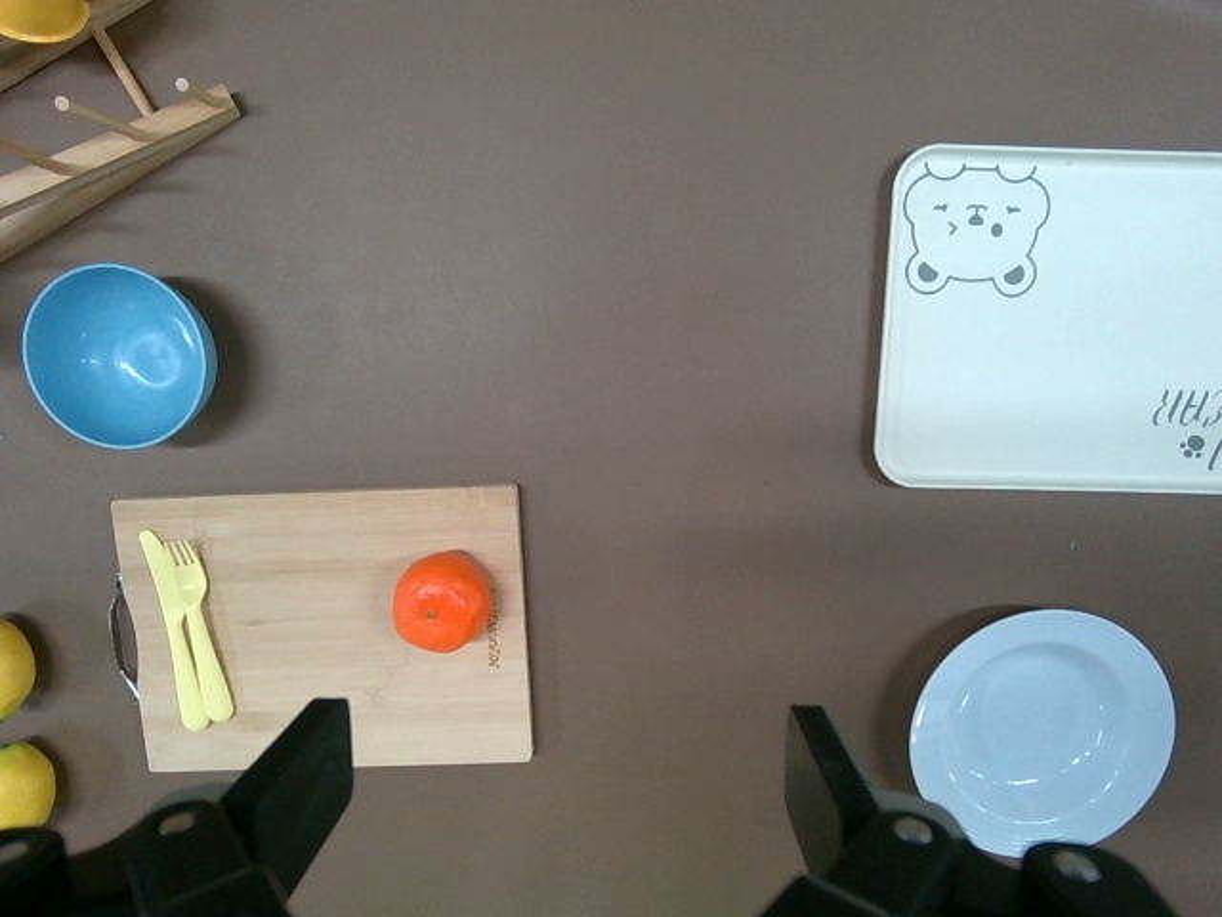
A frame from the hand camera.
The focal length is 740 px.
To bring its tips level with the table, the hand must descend 0.445 m.
